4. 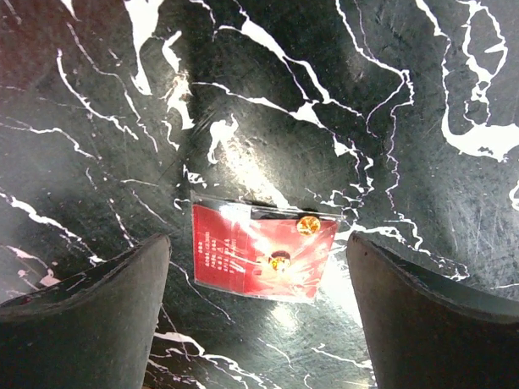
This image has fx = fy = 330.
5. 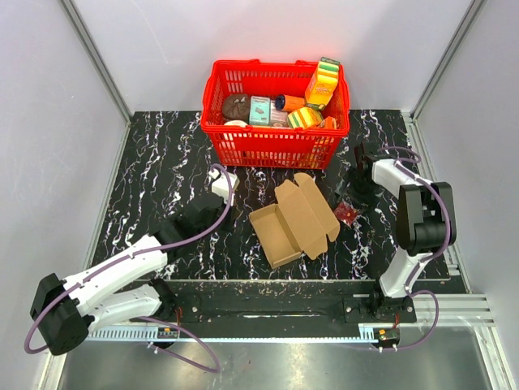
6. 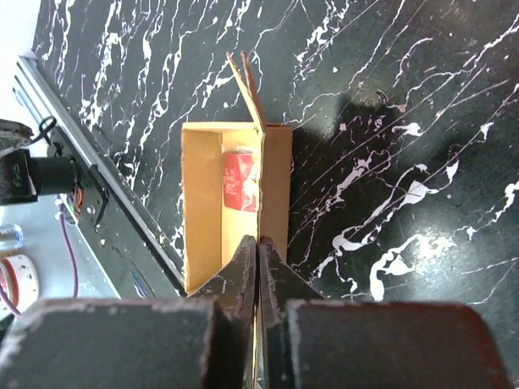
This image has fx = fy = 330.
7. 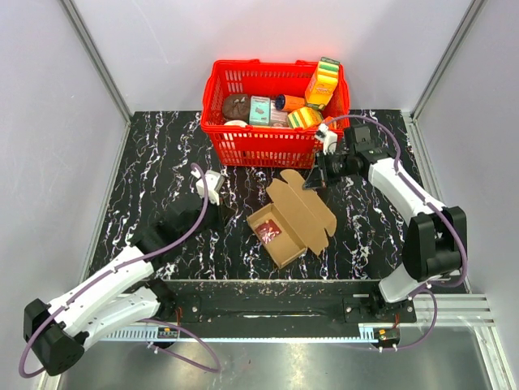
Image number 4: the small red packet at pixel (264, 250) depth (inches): 6.6
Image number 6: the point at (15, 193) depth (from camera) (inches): 18.2
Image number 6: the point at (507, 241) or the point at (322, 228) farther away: point at (322, 228)
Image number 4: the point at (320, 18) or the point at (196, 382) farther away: point at (196, 382)
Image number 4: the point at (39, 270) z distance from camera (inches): 7.9
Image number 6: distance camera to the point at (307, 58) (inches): 11.6
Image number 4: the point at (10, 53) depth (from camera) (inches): 4.8
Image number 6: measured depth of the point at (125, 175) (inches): 19.2
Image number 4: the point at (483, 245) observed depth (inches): 6.1
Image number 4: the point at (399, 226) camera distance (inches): 6.1
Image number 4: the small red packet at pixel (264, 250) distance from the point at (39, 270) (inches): 5.6
